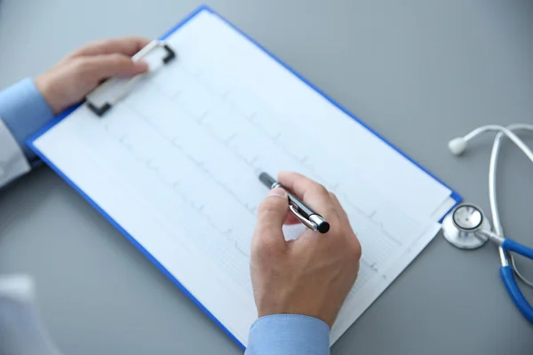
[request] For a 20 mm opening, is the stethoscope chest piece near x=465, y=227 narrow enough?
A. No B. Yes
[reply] A. No
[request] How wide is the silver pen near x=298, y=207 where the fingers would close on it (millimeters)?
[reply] 13 mm
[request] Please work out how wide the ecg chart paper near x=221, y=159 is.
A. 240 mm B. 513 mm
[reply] A. 240 mm
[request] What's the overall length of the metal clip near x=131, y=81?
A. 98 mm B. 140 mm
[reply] A. 98 mm
